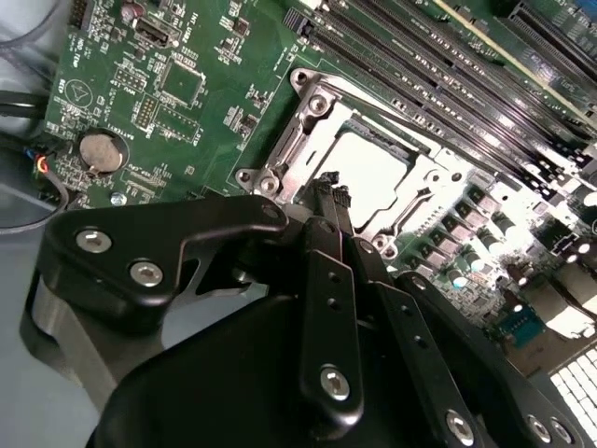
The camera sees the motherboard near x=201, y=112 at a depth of 17.4 centimeters.
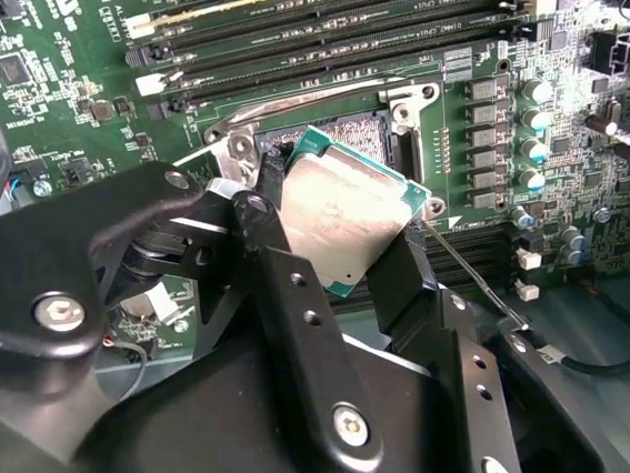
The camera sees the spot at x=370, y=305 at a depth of 24.3 centimeters.
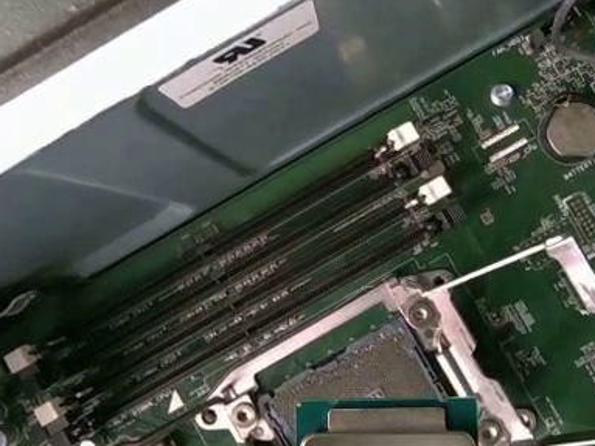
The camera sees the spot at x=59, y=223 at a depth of 15.3 centimeters.
